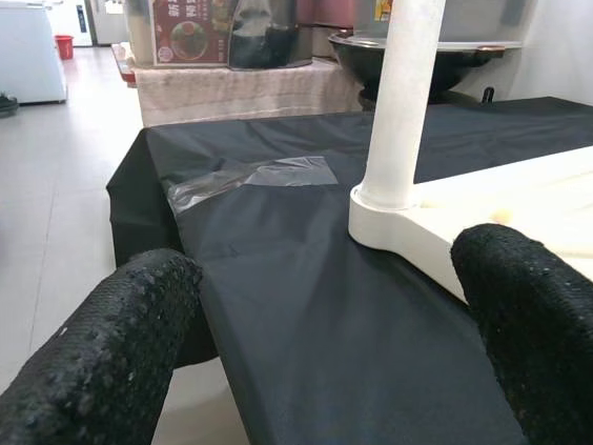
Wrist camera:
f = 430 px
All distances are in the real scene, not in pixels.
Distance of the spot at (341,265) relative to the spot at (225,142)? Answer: 11.6 in.
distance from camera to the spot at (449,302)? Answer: 11.1 in.
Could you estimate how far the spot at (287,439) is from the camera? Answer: 7.7 in.
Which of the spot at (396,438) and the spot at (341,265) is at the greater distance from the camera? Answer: The spot at (341,265).
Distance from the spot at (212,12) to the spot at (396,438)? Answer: 43.1 in.
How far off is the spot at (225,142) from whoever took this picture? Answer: 21.6 in.
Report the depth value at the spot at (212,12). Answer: 42.0 in.
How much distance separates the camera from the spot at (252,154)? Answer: 20.3 in.
